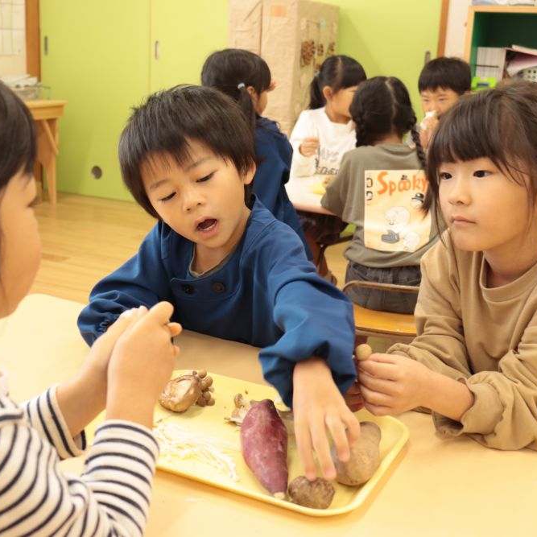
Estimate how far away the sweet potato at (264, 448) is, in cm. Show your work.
Endpoints: (268, 399), (268, 492)
Real size ≈ 11.5 cm
Size in the image = 492 - 399 = 93 px
Focal length ≈ 790 px
Depth = focal length × real size / size in the image = 790 × 11.5 / 93 = 97.7 cm
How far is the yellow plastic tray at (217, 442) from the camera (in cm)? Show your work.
Endpoints: (155, 415), (387, 474)
Real size ≈ 30.5 cm
Size in the image = √((387 - 155)² + (474 - 415)²) = 239 px
Depth = focal length × real size / size in the image = 790 × 30.5 / 239 = 100.8 cm
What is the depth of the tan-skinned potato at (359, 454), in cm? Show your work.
Endpoints: (379, 426), (336, 481)
Real size ≈ 8.2 cm
Size in the image = √((379 - 336)² + (481 - 426)²) = 70 px
Depth = focal length × real size / size in the image = 790 × 8.2 / 70 = 92.5 cm
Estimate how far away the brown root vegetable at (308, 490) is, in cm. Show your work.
Endpoints: (287, 489), (334, 495)
Real size ≈ 5.4 cm
Size in the image = √((334 - 287)² + (495 - 489)²) = 47 px
Depth = focal length × real size / size in the image = 790 × 5.4 / 47 = 90.8 cm
